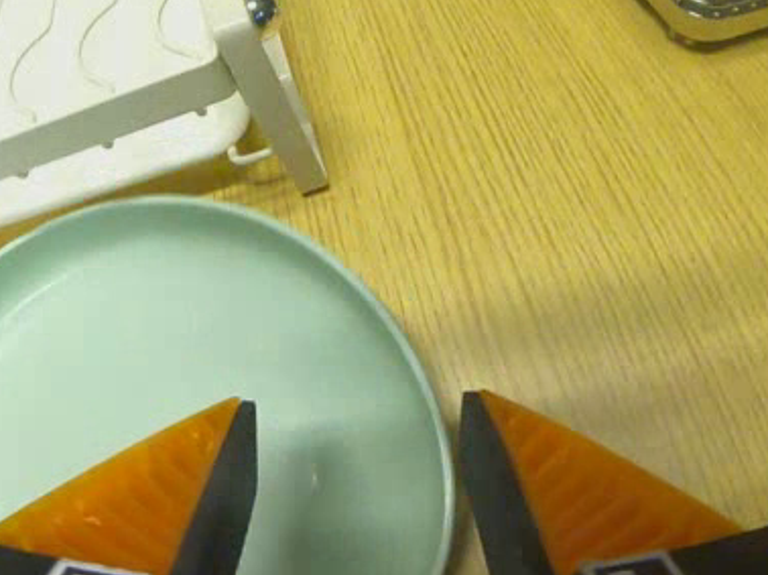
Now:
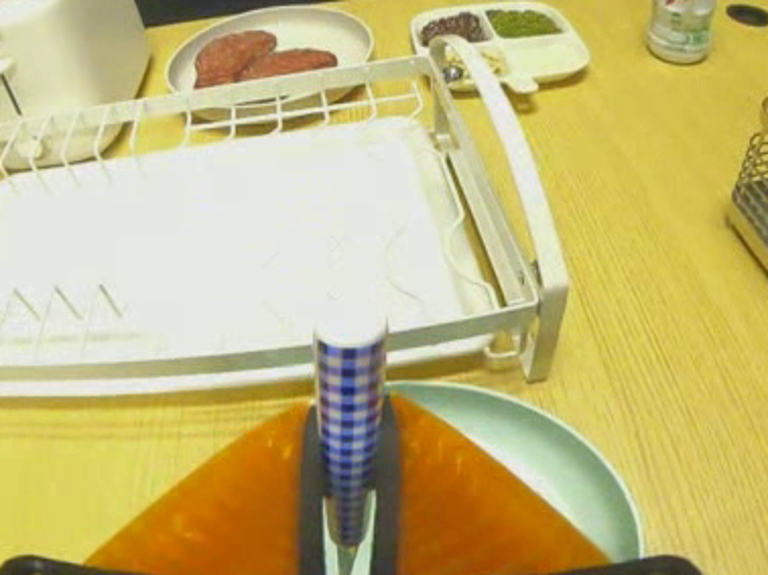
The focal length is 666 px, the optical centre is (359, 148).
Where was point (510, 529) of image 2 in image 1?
on the gripper
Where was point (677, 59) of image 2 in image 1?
out of view
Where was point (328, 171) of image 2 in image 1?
out of view
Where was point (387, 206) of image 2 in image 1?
[152, 1]
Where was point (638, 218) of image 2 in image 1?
out of view
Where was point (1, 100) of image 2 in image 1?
out of view
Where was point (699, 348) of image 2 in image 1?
[559, 127]
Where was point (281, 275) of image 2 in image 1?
[28, 103]
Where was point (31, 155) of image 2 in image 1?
out of view
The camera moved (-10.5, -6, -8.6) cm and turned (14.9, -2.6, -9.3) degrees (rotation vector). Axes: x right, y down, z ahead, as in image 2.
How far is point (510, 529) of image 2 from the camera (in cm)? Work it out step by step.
In image 1: it moves with the camera, so can't triangulate
Estimated depth ≈ 8.8 cm
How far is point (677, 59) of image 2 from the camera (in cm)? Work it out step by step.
In image 1: out of view, so can't triangulate
Estimated depth ≈ 55.8 cm
